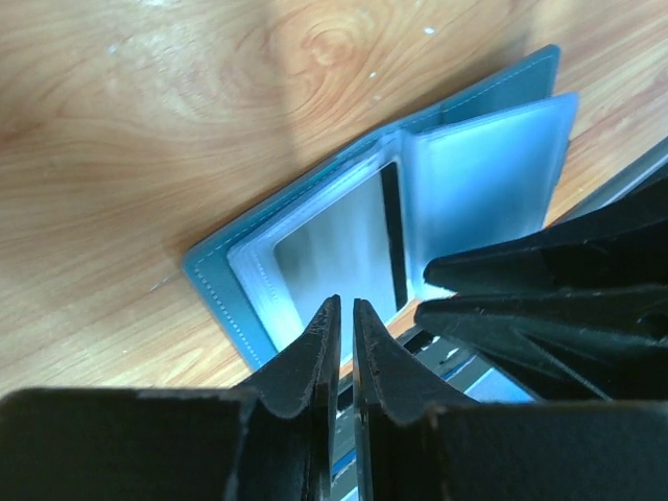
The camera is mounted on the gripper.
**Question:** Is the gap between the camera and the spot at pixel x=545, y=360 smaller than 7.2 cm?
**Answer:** no

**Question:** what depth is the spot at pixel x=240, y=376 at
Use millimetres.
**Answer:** 181 mm

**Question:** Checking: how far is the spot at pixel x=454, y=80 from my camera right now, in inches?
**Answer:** 6.5 in

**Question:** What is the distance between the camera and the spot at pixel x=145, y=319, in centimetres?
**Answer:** 13.7 cm

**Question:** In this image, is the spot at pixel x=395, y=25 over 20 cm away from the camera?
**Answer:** no

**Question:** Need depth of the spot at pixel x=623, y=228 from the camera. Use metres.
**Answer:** 0.150 m

